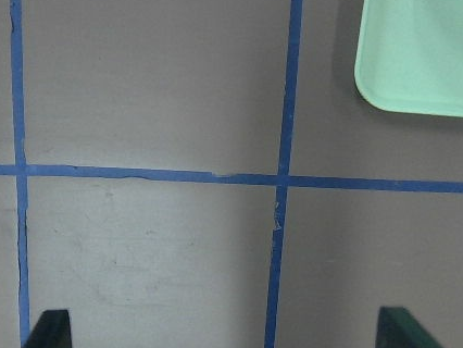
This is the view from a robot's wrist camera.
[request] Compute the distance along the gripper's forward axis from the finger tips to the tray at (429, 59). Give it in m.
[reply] 0.302 m along the approach axis.
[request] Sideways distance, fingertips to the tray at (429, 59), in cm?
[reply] Close to 18.9 cm to the right.
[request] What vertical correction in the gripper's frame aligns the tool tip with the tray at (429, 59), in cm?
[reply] Go 9.9 cm up.
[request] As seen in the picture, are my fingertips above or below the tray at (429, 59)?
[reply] The fingertips appear below the tray at (429, 59) in the picture.
